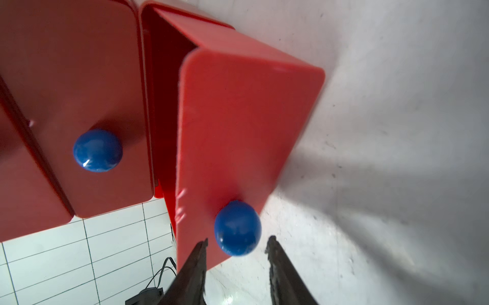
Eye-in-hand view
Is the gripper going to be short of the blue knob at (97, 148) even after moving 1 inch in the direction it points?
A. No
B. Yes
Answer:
B
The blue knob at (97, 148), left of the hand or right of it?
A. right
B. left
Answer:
B
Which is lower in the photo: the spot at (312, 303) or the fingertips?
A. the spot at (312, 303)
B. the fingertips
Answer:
A
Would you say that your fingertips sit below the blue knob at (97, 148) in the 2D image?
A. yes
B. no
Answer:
A
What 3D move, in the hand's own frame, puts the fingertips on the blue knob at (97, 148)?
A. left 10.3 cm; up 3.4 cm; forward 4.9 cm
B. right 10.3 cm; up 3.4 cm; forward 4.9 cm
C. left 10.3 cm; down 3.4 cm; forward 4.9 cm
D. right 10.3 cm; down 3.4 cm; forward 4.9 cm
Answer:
A
